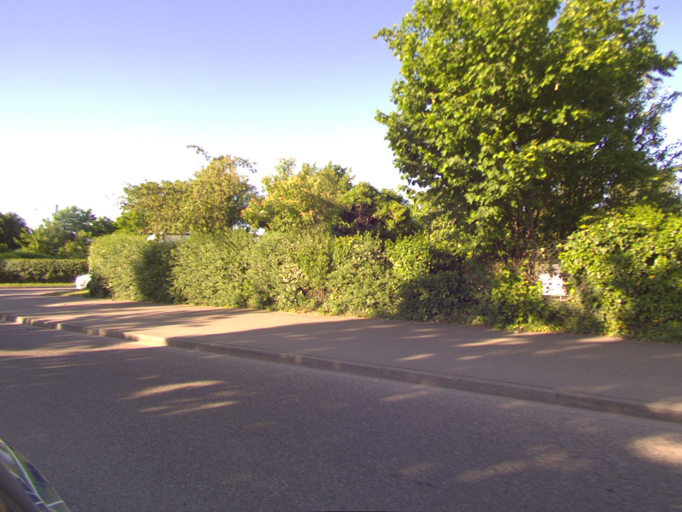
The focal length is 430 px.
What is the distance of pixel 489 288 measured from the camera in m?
8.23

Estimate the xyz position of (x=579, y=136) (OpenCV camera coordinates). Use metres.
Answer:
(3.80, -1.85, 6.63)

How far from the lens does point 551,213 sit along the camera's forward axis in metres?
8.67

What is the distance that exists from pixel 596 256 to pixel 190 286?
36.2 feet

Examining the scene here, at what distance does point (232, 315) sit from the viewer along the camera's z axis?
980 cm

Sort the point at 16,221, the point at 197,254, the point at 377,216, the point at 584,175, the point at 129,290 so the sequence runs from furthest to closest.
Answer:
the point at 16,221 → the point at 129,290 → the point at 377,216 → the point at 197,254 → the point at 584,175

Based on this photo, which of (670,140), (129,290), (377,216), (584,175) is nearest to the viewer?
(584,175)

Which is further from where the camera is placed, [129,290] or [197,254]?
[129,290]

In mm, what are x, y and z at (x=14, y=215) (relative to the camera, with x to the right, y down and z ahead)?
(-53701, -6449, 72143)

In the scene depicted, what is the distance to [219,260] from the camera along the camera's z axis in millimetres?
12505

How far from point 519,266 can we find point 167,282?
1081 cm

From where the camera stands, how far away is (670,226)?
6584mm

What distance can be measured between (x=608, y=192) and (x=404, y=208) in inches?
237

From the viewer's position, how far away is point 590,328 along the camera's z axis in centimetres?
704

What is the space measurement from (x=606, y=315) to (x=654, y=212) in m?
1.80

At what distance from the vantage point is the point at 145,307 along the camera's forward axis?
11996 mm

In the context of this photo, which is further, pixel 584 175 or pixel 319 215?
pixel 319 215

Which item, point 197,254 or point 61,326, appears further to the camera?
point 197,254

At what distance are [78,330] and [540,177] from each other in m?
9.72

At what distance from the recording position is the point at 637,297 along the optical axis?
6813 millimetres

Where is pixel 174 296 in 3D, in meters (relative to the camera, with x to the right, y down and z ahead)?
(-5.24, 1.24, 13.69)

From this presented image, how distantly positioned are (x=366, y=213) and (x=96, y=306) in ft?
27.3

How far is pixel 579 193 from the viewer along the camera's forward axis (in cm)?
928
